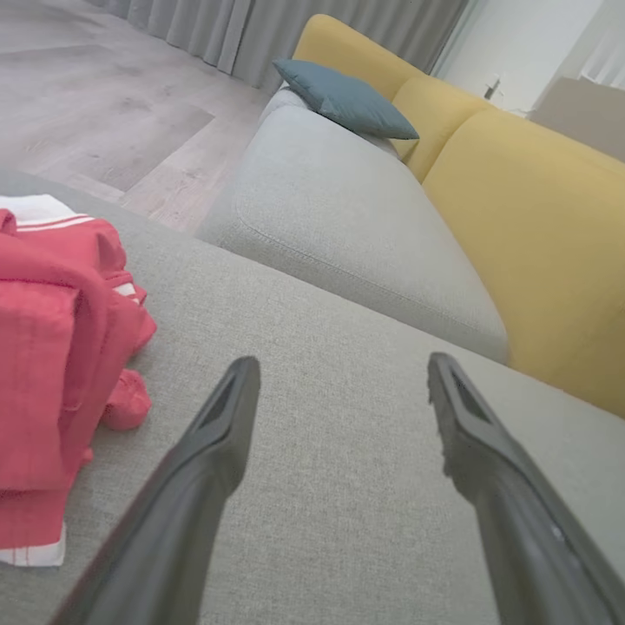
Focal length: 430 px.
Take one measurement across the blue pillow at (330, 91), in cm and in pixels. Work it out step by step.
Real size ≈ 65.4 cm
Opposite edges: (274, 61), (417, 138)
Size in the image = √((417 − 274)² + (138 − 61)²) = 162 px
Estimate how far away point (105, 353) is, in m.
0.17
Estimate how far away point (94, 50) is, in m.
2.04
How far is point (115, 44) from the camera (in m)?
2.32
